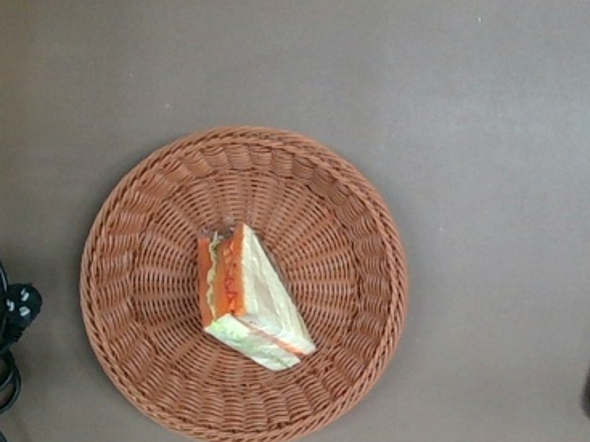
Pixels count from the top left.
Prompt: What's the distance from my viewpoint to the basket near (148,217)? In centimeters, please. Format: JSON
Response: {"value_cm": 57.9}

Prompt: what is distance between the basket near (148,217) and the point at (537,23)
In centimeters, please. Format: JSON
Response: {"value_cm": 40.6}

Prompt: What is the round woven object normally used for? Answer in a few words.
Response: Holding or serving items

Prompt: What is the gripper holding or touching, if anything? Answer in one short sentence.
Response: The gripper does not appear to be holding or touching anything.

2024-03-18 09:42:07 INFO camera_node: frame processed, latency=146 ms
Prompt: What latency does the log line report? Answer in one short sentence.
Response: The log line reports a latency of 146 ms.

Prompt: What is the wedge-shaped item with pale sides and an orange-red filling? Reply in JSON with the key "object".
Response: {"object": "sandwich"}

